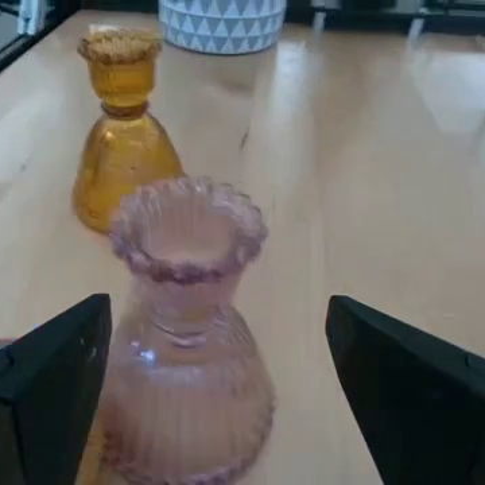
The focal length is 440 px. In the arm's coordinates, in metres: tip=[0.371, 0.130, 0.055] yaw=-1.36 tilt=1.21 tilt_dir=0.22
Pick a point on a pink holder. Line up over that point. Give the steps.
Pink holder: at (185, 336)
Going straight down, the gripper lands at: (226, 316)
Offset right in the image ≈ -0.011 m
Offset up in the image ≈ 0.003 m
Image right, in the arm's axes = (cos(yaw), sin(yaw)) = (cos(-1.36), sin(-1.36)) = (0.209, -0.978)
Image up, in the arm's axes = (-sin(yaw), cos(yaw)) = (0.978, 0.209)
Move = offset right * image right + offset up * image up = -0.011 * (0.209, -0.978) + 0.003 * (0.978, 0.209) = (0.001, 0.011) m
Target = tip + move = (0.371, 0.130) + (0.001, 0.011) = (0.372, 0.141) m
Length of the move = sqrt(0.001^2 + 0.011^2) = 0.011 m
Lined up to begin with (within 0.02 m)? 0.011 < 0.02, so yes
